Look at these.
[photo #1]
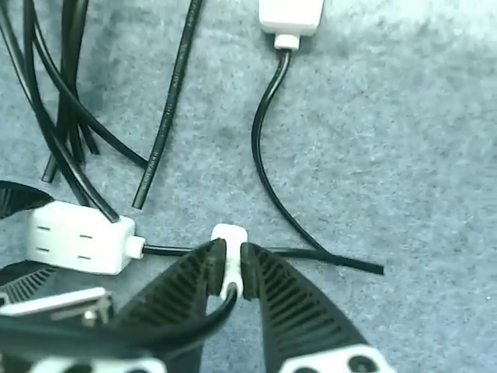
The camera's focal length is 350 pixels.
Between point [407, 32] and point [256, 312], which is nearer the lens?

point [407, 32]

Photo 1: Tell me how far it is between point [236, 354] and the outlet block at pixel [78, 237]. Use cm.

approx. 11 cm

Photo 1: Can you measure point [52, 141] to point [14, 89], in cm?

approx. 4 cm

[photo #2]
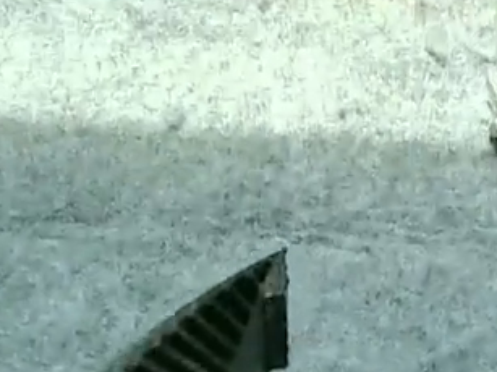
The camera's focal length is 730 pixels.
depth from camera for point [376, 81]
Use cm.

approx. 26 cm

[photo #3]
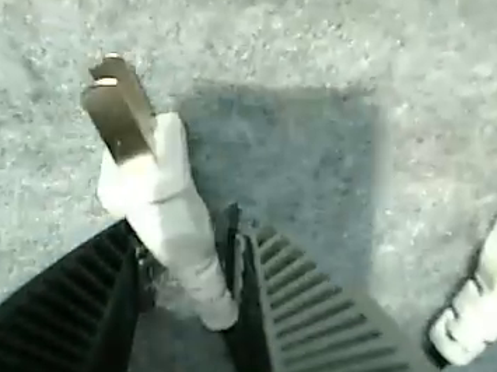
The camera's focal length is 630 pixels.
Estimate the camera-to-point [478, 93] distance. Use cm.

approx. 11 cm

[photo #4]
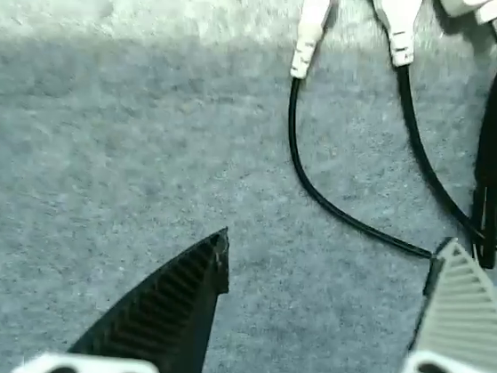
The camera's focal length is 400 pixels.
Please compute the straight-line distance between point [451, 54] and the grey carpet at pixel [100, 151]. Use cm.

approx. 17 cm

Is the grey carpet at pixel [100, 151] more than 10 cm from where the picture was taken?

yes

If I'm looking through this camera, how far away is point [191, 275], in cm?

approx. 11 cm

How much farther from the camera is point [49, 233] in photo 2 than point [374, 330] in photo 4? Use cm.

4 cm

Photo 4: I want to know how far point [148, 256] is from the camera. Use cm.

approx. 21 cm

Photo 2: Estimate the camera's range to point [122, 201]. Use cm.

approx. 26 cm

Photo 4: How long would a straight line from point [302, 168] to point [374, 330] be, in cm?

approx. 10 cm

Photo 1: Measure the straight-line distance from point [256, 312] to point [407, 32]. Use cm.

approx. 17 cm

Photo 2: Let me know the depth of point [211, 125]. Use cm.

approx. 27 cm

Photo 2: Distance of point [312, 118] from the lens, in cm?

approx. 26 cm

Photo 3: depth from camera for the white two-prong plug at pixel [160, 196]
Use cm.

approx. 10 cm

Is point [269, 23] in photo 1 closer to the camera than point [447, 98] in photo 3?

no

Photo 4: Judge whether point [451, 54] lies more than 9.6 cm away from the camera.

yes

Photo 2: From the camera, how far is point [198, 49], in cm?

approx. 28 cm

